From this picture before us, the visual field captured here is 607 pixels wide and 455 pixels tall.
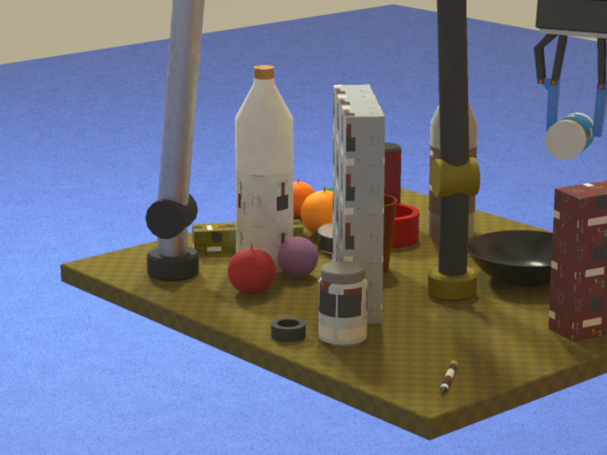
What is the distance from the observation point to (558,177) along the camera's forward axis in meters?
5.648

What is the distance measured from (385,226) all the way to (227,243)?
0.272 m

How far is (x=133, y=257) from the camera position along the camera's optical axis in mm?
2715

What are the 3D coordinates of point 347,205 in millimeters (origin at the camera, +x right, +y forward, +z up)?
(61, 2372, 31)

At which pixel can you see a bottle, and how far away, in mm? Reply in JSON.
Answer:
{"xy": [570, 136], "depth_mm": 1926}

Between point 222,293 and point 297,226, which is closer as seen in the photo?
point 222,293

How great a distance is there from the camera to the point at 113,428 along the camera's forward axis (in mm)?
3703

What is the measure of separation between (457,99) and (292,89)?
448.0 cm

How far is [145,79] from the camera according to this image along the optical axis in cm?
711.1

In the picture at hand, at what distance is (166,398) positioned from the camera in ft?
12.663

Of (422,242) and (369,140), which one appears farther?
(422,242)

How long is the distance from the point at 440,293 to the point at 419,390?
34.9 cm

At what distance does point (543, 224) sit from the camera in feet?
16.892

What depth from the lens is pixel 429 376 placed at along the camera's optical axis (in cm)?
223.8

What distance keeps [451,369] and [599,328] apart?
26.2cm

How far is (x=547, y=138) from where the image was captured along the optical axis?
1934 mm

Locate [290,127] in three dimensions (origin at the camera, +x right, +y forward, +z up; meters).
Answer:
(-0.020, 2.599, 0.151)

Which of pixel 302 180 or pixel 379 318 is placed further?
pixel 302 180
